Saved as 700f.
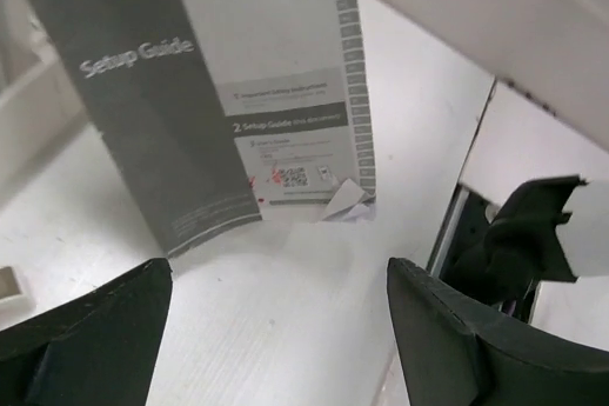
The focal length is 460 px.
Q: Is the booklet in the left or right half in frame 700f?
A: left
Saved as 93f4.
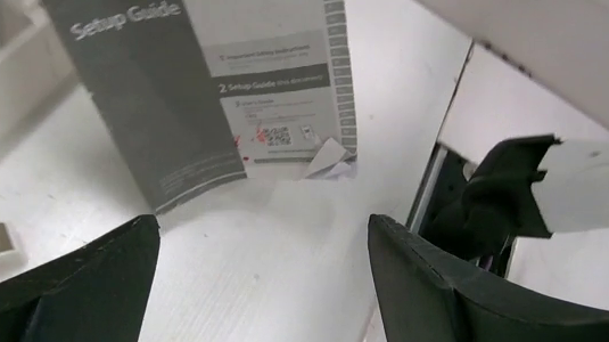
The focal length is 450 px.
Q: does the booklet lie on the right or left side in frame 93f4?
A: left
